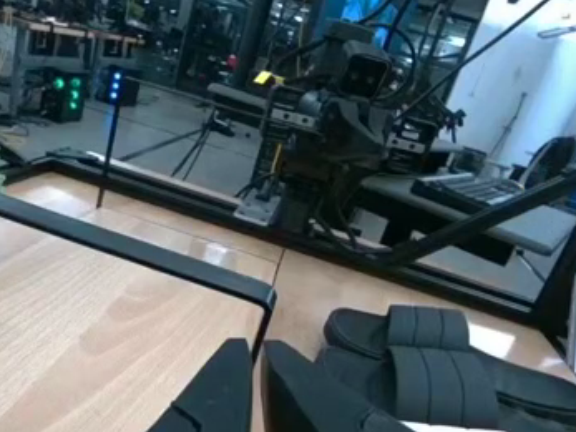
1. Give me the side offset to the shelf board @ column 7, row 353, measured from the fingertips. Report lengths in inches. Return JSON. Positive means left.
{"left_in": 5.0}
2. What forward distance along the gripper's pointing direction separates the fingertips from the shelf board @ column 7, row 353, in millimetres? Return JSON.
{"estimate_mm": 177}
